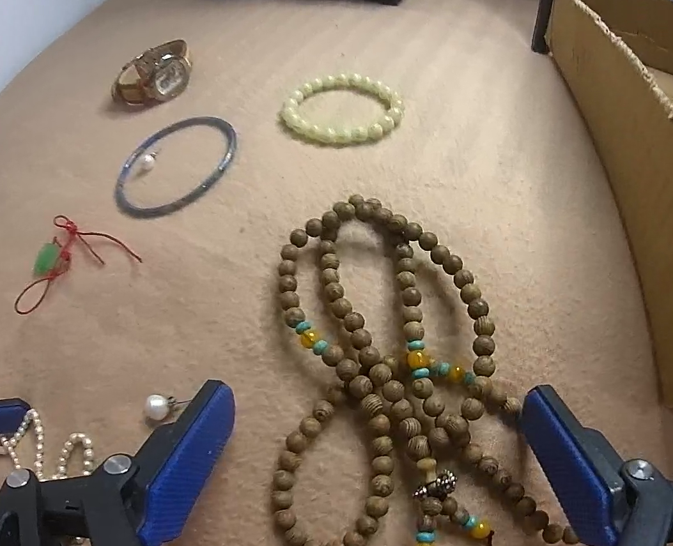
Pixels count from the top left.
The surface at column 71, row 368 or the surface at column 232, row 62, farther from camera? Reply in plain English.
Answer:
The surface at column 232, row 62 is further.
Taking depth into account, what's the distance between the surface at column 350, row 478 and the surface at column 232, row 62? Reply in plain English.
Answer:
My estimate is 25.2 cm.
The surface at column 71, row 368 is how far from the surface at column 130, row 131? Reply in plain English.
Answer:
Around 14.9 cm.
